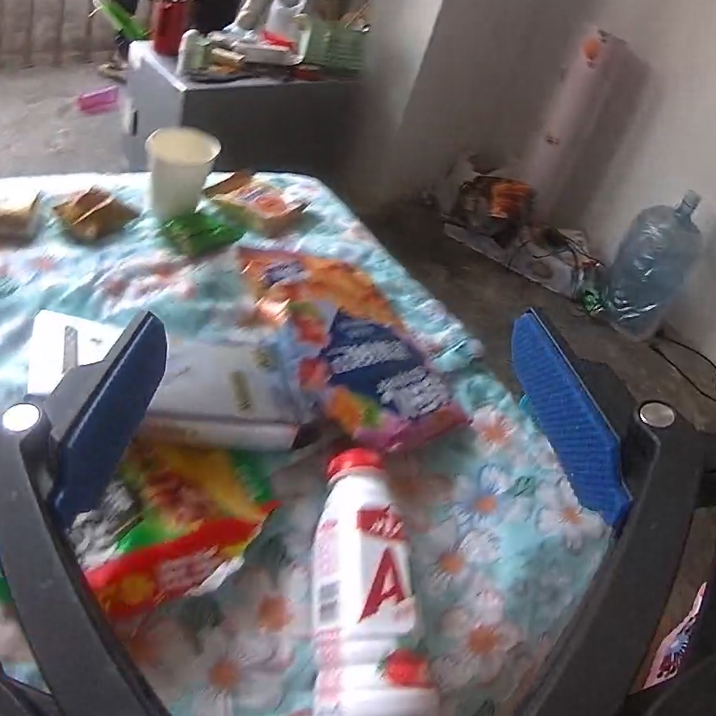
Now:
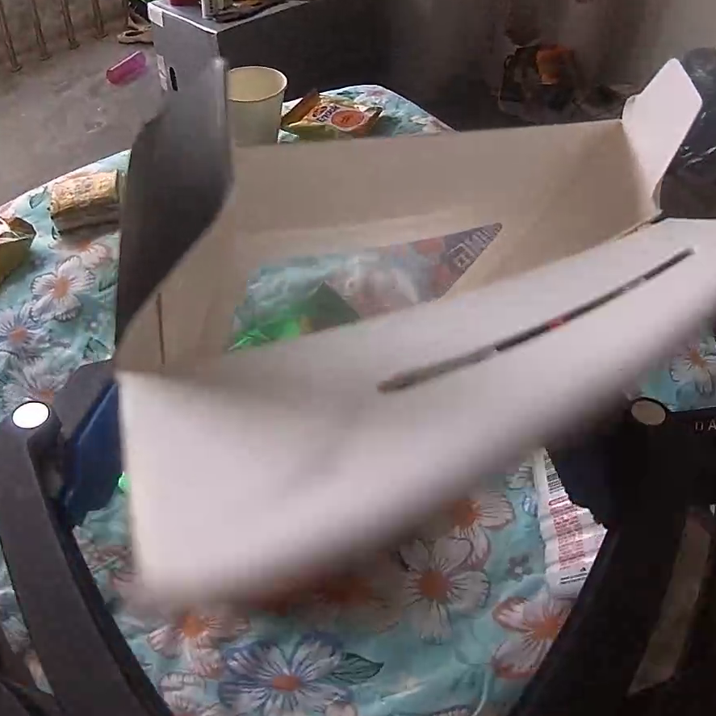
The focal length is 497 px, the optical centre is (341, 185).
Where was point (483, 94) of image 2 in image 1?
[432, 213]
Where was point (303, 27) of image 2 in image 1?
[269, 106]
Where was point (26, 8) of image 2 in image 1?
[23, 10]
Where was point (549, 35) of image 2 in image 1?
[510, 170]
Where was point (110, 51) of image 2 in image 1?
[88, 78]
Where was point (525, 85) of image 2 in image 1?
[474, 213]
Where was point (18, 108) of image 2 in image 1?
out of view
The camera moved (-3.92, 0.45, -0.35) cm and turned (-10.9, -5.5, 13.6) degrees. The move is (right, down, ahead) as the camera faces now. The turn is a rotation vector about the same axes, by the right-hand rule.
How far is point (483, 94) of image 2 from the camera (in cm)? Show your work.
Same point in image 1: (432, 213)
Lens distortion: small
Without the rotation = (432, 213) rotated by (10.9, 5.5, -13.6) degrees = (476, 89)
Disparity in x = 476 - 483 = -7 px, too small to triangulate
Depth ~ 168.1 cm
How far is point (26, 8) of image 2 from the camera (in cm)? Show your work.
Same point in image 1: (23, 10)
Lens distortion: too large to triangulate
Depth ~ 178.7 cm
